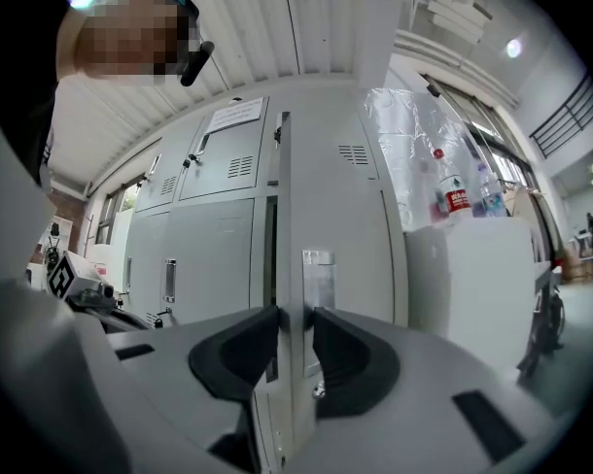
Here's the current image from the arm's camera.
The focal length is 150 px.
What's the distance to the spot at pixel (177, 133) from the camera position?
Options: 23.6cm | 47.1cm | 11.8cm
47.1cm
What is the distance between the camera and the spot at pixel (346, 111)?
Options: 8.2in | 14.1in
14.1in
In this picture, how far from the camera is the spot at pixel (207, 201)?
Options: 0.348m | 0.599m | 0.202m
0.348m
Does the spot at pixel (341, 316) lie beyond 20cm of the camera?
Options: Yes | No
No
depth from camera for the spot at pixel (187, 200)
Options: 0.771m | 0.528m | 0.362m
0.362m
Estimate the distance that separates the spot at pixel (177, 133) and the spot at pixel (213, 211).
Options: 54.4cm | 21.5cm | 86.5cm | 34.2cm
54.4cm
